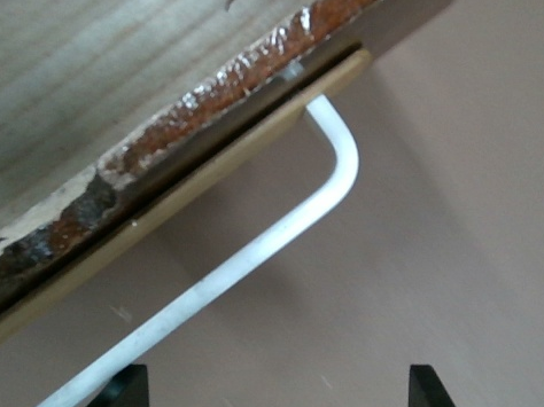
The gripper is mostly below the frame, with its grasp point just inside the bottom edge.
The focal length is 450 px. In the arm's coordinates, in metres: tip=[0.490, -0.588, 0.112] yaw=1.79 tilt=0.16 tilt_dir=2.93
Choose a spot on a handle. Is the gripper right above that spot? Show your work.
Handle: pixel (280, 233)
Spot straight below the gripper: (278, 329)
Offset right in the image ≈ 0.001 m
Offset up in the image ≈ 0.057 m
Image right, in the arm's axes = (cos(yaw), sin(yaw)) = (cos(1.79), sin(1.79)) = (-0.217, 0.976)
Image up, in the arm's axes = (-sin(yaw), cos(yaw)) = (-0.976, -0.217)
Move = offset right × image right + offset up × image up = 0.001 × (-0.217, 0.976) + 0.057 × (-0.976, -0.217) = (-0.056, -0.011) m
Goal = tip + move = (0.490, -0.588) + (-0.056, -0.011) = (0.434, -0.599) m
Distance to move = √((-0.056)² + (-0.011)²) = 0.057 m
Lined up (within 0.02 m)? 0.057 ≥ 0.02, so no
